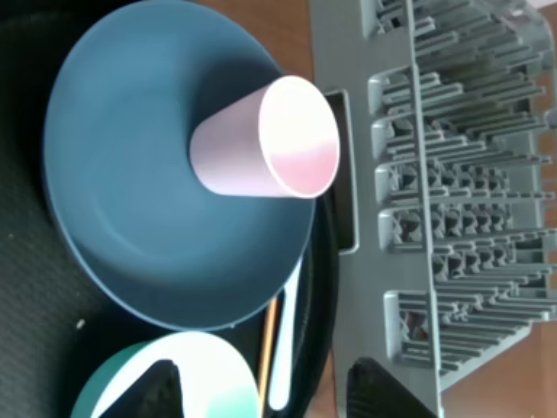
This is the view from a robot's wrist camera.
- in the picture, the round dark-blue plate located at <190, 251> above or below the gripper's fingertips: above
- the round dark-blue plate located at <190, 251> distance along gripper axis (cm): 21.6
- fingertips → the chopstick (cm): 28.7
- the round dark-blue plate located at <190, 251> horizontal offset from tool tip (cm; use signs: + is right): -5.3
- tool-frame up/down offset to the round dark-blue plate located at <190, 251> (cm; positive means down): 9.7
